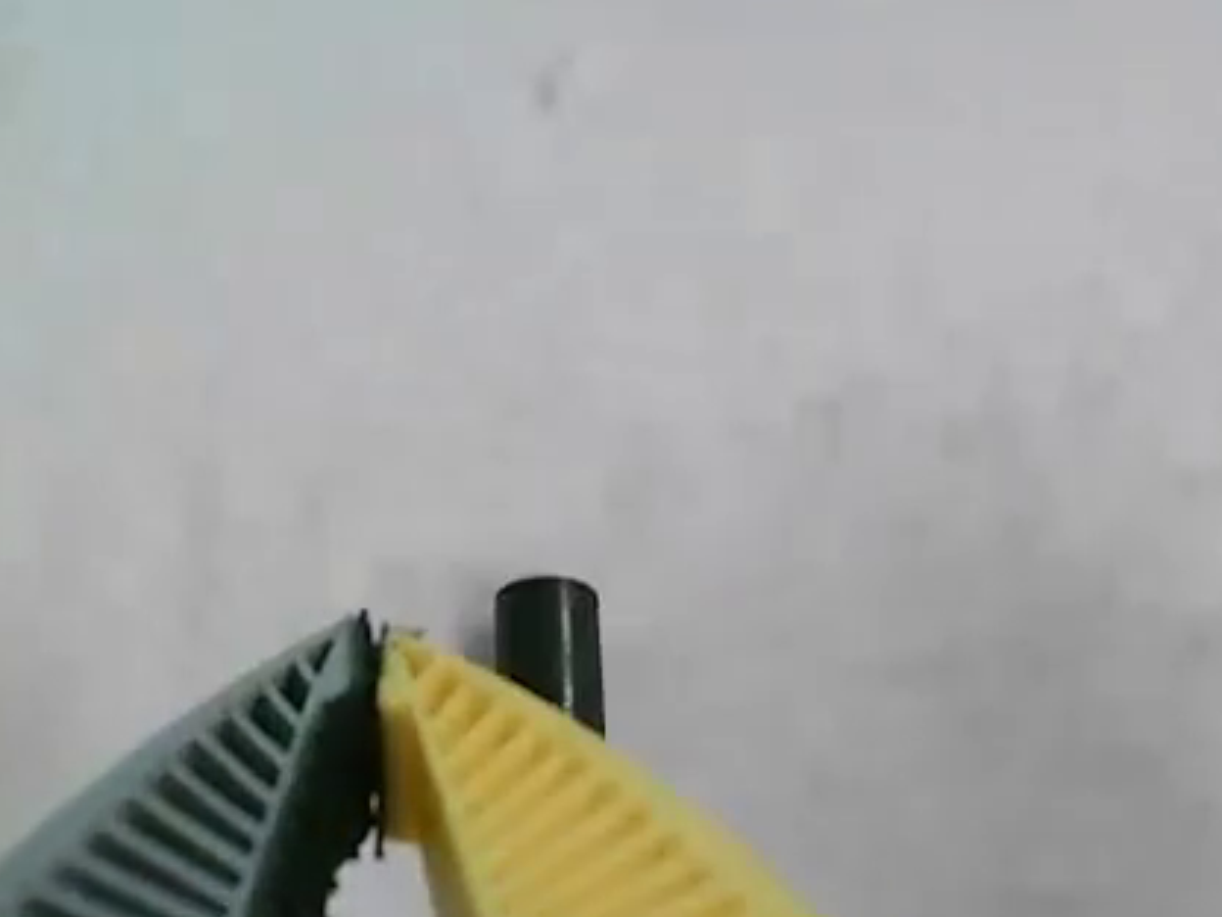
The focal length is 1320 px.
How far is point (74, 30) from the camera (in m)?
0.333
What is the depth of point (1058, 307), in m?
0.281
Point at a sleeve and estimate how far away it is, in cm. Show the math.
Location: (550, 648)
Edges: (494, 656), (600, 656)
Apparent span = 600 − 494 = 106 px
Real span ≈ 1.8 cm
Depth = focal length × real span / apparent span = 1320 × 1.8 / 106 = 22.4 cm
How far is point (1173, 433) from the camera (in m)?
0.263
